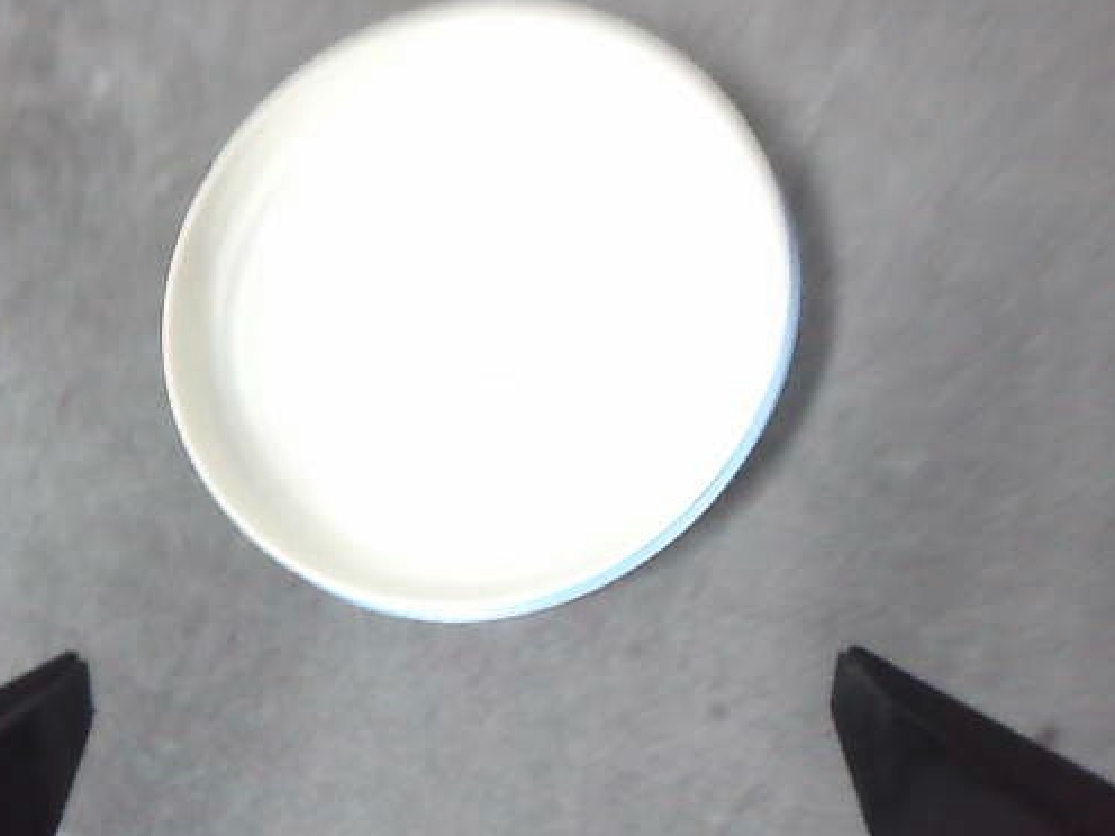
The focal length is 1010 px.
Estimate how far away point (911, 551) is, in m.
0.28
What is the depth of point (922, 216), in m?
0.31
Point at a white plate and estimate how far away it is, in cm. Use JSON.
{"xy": [477, 297], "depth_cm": 34.8}
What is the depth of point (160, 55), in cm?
43.1
